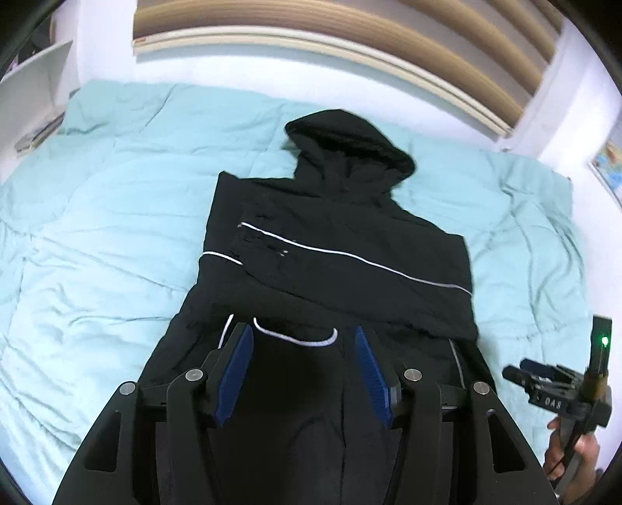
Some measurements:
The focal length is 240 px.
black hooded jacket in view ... Yes
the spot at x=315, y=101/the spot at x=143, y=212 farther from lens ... The spot at x=315, y=101
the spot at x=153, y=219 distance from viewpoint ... 0.328 meters
